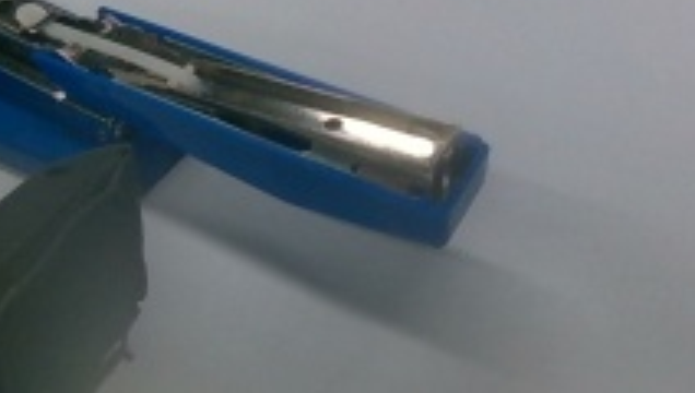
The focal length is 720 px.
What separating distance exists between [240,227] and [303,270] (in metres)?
0.021

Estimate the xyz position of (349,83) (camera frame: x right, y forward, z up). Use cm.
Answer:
(0.1, 21.6, 3.5)

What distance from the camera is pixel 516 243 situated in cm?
17.5

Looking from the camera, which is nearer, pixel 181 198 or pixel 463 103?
pixel 181 198

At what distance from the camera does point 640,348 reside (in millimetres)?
155

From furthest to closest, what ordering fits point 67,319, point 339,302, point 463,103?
point 463,103
point 339,302
point 67,319

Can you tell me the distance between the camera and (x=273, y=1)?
24.7 cm

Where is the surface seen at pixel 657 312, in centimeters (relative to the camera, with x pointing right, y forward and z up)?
(7.0, 16.1, -2.6)

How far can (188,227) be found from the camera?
0.593ft

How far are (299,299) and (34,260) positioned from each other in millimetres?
98

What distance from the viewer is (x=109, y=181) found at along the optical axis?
0.283ft

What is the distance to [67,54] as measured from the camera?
0.178 metres

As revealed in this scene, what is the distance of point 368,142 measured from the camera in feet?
0.480

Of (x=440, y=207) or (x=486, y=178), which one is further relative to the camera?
(x=486, y=178)

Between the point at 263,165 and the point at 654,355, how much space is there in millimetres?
94

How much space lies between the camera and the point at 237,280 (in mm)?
170

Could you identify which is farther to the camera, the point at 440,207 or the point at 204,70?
the point at 204,70

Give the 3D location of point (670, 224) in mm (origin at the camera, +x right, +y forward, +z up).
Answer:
(81, 177, -7)

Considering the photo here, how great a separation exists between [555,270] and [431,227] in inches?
1.72

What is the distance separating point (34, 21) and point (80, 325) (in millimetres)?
133

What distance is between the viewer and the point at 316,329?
0.528ft

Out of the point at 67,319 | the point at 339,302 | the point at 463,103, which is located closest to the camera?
the point at 67,319

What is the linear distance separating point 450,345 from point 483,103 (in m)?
0.081
